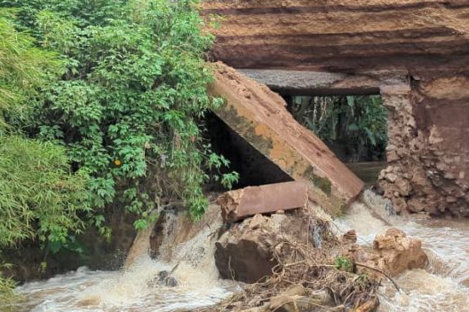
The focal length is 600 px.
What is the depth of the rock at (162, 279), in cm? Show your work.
Opposite edges: (151, 280), (178, 283)
Actual size ≈ 31.0 cm
Size in pixels = √((178 - 151)² + (283 - 280)²) = 27 px
Depth = focal length × actual size / size in pixels = 600 × 31.0 / 27 = 688.9 cm
